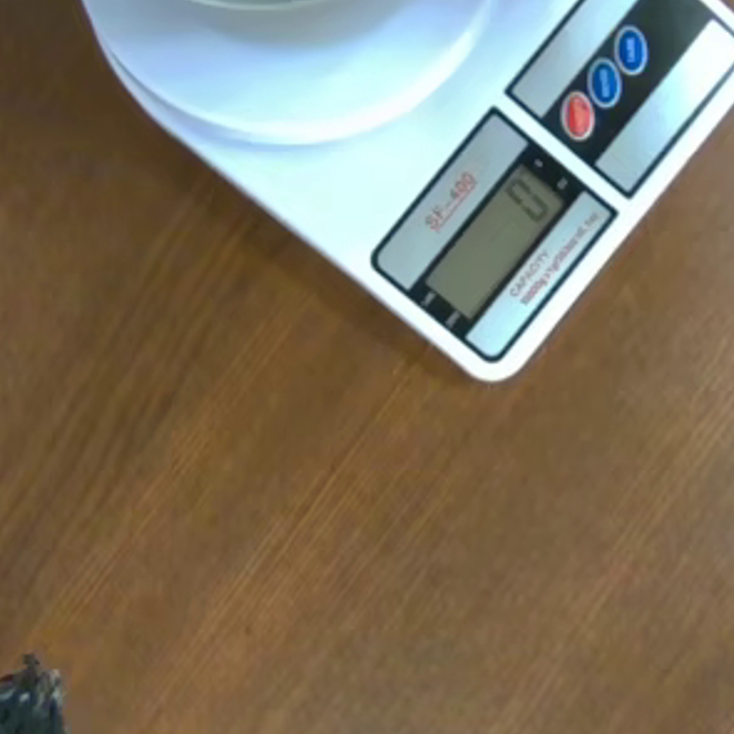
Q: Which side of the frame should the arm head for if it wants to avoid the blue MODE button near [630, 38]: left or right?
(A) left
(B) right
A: (A) left
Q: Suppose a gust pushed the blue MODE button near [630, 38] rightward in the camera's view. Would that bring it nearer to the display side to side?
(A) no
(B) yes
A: (A) no
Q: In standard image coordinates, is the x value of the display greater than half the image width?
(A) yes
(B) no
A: (A) yes
